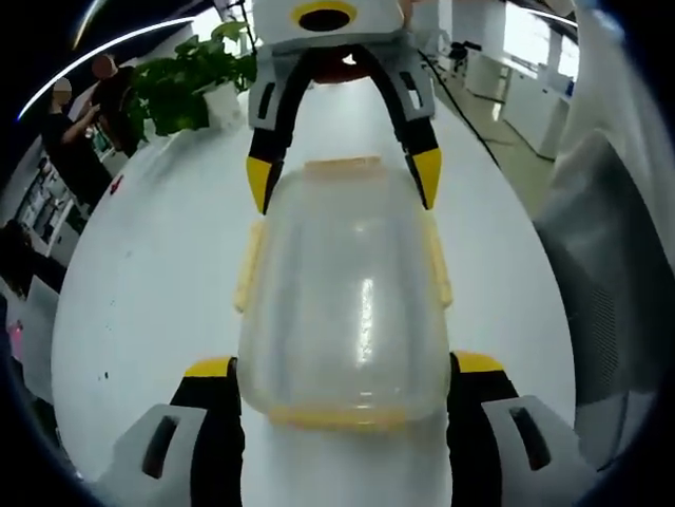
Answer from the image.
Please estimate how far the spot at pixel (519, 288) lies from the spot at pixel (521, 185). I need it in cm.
181.4 cm
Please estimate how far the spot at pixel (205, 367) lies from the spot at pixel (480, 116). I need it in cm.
303.0 cm
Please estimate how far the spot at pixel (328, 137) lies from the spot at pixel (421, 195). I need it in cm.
23.9 cm
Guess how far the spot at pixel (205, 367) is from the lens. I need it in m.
0.079 m
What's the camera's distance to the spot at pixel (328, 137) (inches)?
12.9 in
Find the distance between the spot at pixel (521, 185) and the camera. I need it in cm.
132.4 cm
